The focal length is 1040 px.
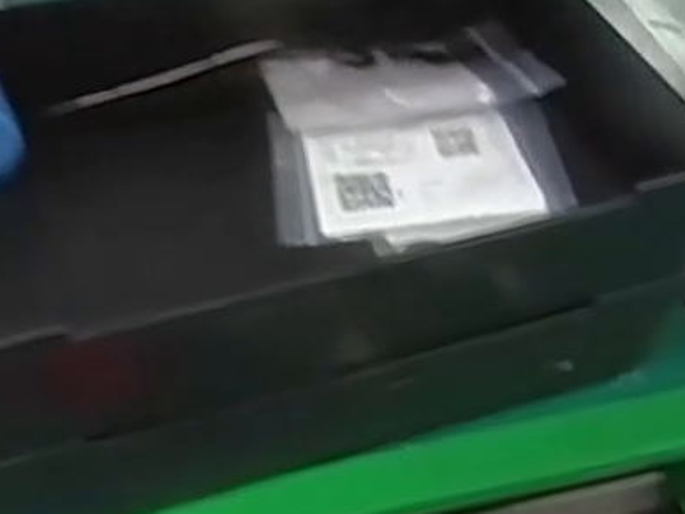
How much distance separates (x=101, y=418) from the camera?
0.351 metres

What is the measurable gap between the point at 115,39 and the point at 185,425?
170 millimetres

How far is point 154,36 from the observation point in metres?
0.440

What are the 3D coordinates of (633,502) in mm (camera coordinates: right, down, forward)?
(136, 116, 508)

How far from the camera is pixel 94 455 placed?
35.1cm

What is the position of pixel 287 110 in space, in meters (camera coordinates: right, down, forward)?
(-0.022, -0.058, 0.406)

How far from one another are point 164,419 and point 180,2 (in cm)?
18.2

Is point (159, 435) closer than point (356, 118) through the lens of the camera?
Yes

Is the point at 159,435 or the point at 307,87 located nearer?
the point at 159,435

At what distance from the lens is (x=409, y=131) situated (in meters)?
0.402

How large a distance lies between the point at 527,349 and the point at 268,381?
0.095 metres

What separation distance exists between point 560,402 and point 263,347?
12.8 cm

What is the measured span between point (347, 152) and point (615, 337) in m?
0.119

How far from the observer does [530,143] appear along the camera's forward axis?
1.313 feet

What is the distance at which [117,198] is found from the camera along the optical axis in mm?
387

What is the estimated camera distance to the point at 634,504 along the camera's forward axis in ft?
1.664

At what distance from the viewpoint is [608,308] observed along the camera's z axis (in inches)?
14.59

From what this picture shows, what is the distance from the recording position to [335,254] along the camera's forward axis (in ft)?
1.186

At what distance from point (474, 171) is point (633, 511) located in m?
0.211

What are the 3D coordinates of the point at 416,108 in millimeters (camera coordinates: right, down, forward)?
(29, -59, 409)
